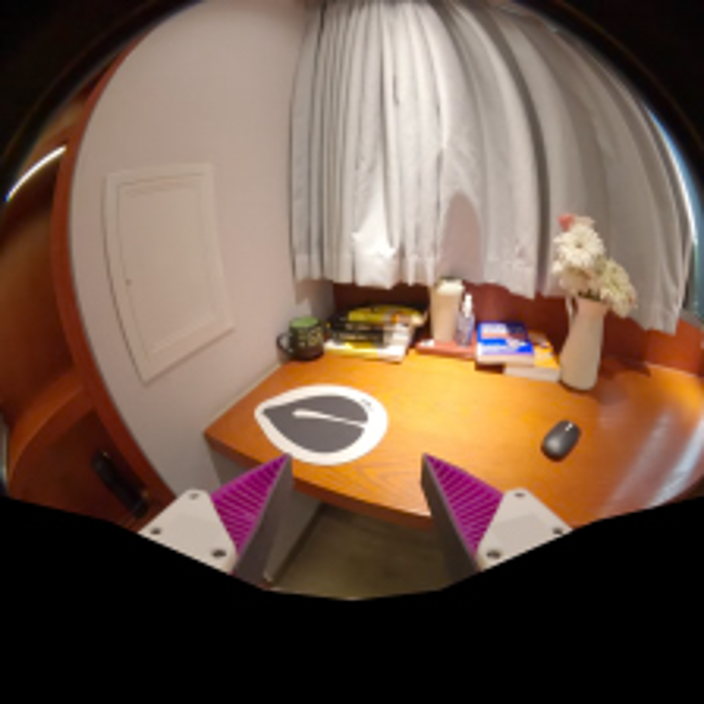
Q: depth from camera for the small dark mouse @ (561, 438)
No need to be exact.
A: Around 35 cm
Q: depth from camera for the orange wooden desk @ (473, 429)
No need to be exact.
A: Around 45 cm
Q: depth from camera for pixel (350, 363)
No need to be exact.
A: Around 70 cm
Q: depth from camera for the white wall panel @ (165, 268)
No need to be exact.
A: Around 36 cm
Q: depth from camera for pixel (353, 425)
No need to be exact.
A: Around 48 cm
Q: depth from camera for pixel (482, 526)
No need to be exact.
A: Around 8 cm
